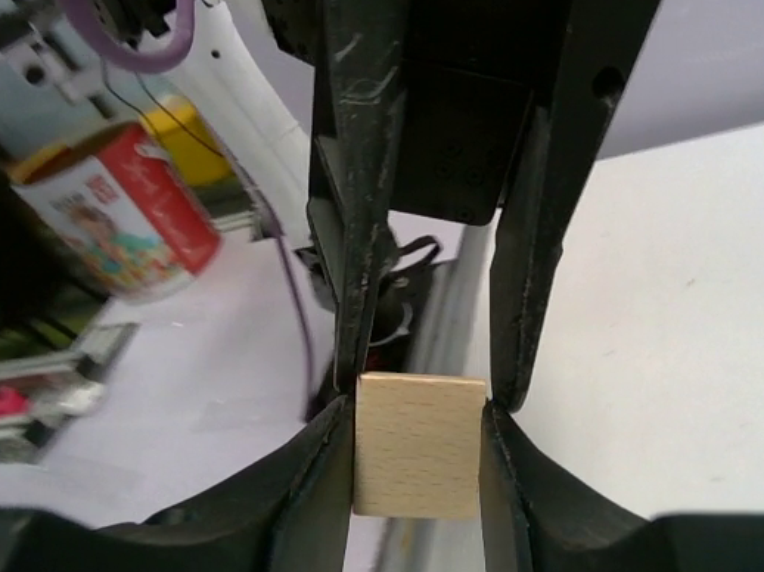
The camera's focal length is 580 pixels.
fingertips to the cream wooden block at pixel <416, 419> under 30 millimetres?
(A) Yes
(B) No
A
